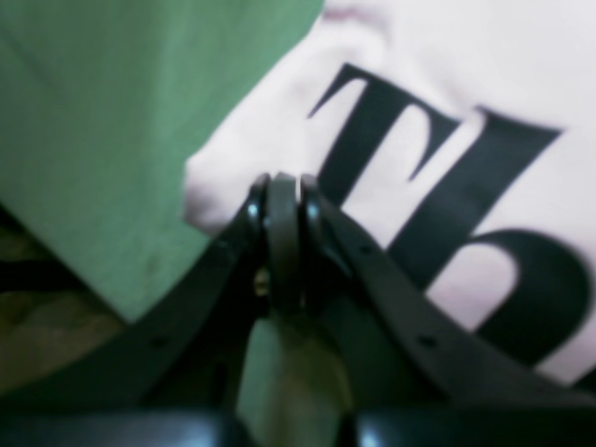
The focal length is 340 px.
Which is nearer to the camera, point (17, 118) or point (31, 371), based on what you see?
point (17, 118)

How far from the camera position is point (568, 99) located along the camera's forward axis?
0.418 feet

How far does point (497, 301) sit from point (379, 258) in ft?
0.225

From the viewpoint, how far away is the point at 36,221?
6.63 inches

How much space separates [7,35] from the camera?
0.185 m

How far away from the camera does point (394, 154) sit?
137 millimetres

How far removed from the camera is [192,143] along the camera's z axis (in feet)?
0.509

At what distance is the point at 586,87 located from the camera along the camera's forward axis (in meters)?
0.127

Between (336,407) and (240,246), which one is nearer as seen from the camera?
(240,246)

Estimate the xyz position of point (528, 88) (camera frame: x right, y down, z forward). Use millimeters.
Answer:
(88, -52, 130)

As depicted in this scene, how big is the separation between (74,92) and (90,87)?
1.0 centimetres

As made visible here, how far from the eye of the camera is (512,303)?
122 millimetres

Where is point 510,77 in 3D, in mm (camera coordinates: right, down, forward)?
(82, -57, 132)

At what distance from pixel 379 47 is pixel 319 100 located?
33 millimetres

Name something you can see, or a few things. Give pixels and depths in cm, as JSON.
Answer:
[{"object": "lettering", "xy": [456, 205], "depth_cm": 13.1}]

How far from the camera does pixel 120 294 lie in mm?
154

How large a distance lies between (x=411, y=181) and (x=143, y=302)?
0.127 m

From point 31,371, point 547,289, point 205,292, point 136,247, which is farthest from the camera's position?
point 31,371
